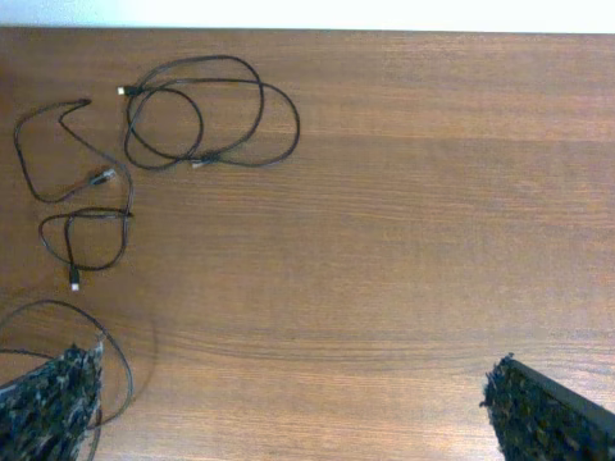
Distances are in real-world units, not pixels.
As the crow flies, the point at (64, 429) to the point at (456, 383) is 44.4 cm.
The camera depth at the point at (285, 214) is 49.7 cm.
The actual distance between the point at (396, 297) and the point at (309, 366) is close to 12.4 cm.
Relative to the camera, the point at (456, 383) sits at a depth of 45.2 cm.
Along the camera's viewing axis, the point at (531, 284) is 47.1 cm out.
